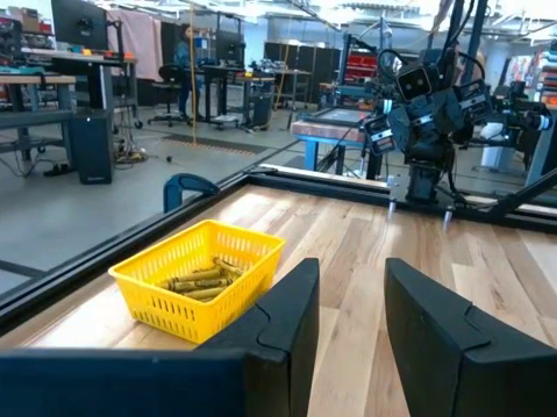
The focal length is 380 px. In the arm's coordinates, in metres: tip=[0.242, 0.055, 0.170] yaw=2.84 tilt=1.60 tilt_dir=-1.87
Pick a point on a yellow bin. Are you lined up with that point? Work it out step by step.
Yellow bin: at (191, 318)
Spot straight below the gripper: below the picture
Offset right in the picture ≈ -0.113 m
Offset up in the picture ≈ 0.182 m
Picture right, in the arm's axes = (cos(yaw), sin(yaw)) = (cos(2.84), sin(2.84)) = (-0.955, 0.297)
Picture up, in the arm's axes = (-sin(yaw), cos(yaw)) = (-0.297, -0.955)
Move = offset right × picture right + offset up × picture up = -0.113 × (-0.955, 0.297) + 0.182 × (-0.297, -0.955) = (0.054, -0.207) m
Goal = tip + move = (0.242, 0.055) + (0.054, -0.207) = (0.296, -0.152) m
Distance to move = √(0.054² + (-0.207)²) = 0.214 m
Lined up (within 0.02 m)? 0.214 ≥ 0.02, so no
